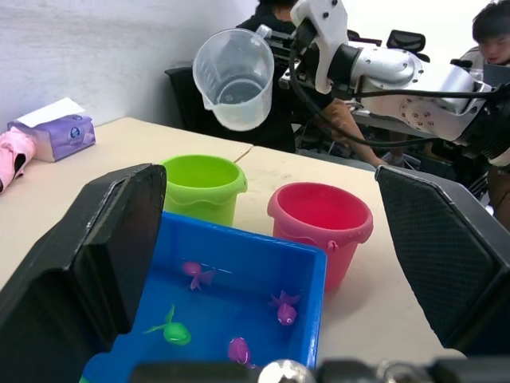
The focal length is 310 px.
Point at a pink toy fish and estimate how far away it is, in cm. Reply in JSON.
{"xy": [192, 269], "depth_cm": 31.5}
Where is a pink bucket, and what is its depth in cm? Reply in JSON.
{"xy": [321, 215], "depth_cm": 37.6}
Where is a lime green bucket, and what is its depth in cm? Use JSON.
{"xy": [205, 199], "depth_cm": 33.8}
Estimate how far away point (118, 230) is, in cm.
6.2
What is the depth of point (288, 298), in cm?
29.4
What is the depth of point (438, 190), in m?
0.071
